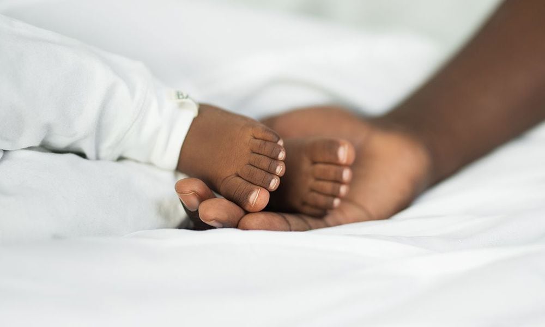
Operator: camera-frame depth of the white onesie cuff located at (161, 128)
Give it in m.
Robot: around 0.418 m
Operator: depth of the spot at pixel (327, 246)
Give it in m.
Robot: around 0.347 m
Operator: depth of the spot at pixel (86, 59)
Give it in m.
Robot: around 0.390 m
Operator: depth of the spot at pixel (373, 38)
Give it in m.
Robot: around 0.552 m
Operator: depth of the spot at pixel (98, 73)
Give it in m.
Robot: around 0.391 m
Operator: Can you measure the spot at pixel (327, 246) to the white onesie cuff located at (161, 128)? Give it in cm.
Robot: around 11.8 cm
